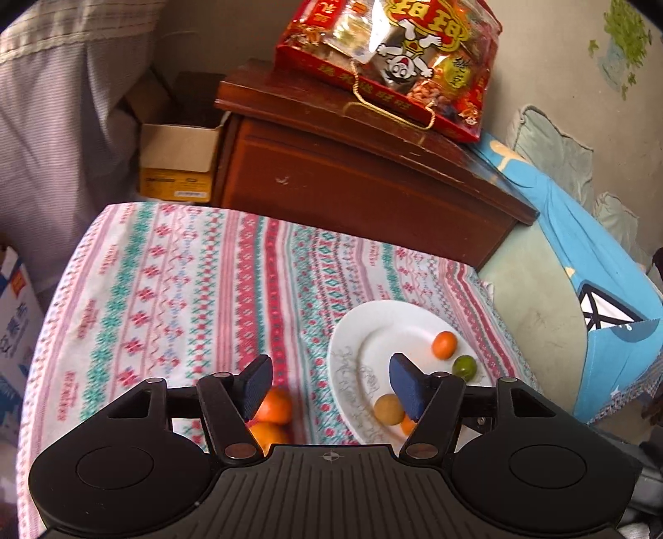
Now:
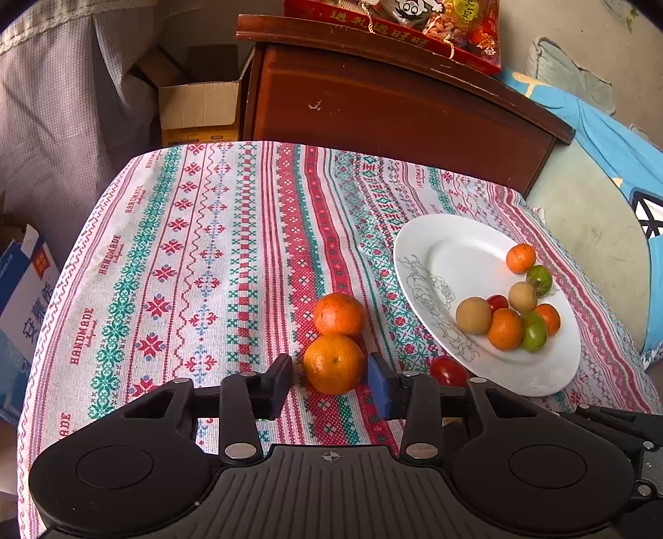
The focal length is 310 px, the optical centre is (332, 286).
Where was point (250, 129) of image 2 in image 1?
[220, 192]
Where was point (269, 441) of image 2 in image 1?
hidden
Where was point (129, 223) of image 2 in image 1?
[103, 286]
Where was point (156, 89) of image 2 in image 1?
[140, 125]
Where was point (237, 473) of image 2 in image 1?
on the gripper
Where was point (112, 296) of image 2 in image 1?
[89, 363]
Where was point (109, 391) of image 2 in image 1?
hidden
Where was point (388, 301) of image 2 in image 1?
[318, 389]
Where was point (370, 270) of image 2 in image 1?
[307, 359]
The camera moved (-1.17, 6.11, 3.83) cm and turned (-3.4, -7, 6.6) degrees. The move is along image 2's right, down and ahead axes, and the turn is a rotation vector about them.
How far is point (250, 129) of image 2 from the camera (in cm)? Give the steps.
In image 1: (220, 192)
Lens distortion: too large to triangulate
Estimated depth: about 31.4 cm
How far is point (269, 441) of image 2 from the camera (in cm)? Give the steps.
In image 1: hidden, so can't triangulate
Estimated depth: about 13.9 cm
